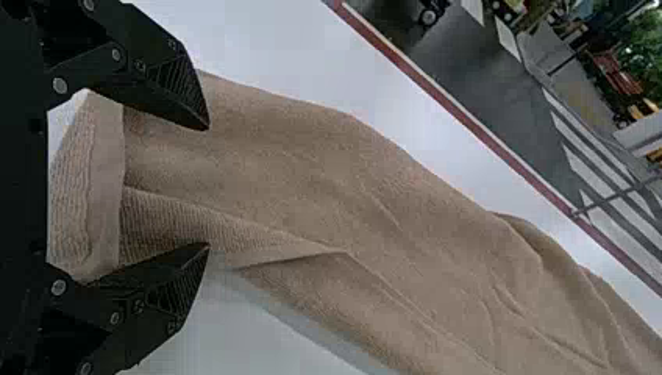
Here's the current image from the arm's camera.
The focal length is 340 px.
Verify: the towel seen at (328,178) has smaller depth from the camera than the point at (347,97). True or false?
True
